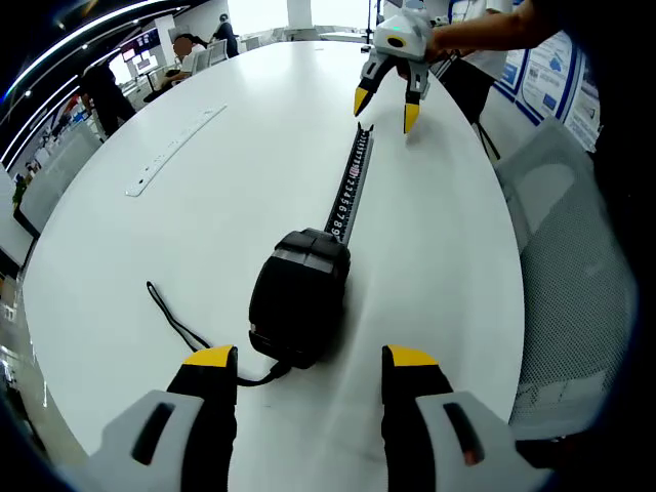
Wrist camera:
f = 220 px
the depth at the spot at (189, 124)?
35.0 centimeters.

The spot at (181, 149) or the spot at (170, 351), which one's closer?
The spot at (170, 351).

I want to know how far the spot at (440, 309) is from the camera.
16.9 centimeters.

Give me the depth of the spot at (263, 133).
29.9 centimeters.

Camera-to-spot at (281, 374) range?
14.3 centimeters.

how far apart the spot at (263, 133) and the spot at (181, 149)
16.0 centimeters.

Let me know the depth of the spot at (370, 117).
32.8 centimeters.

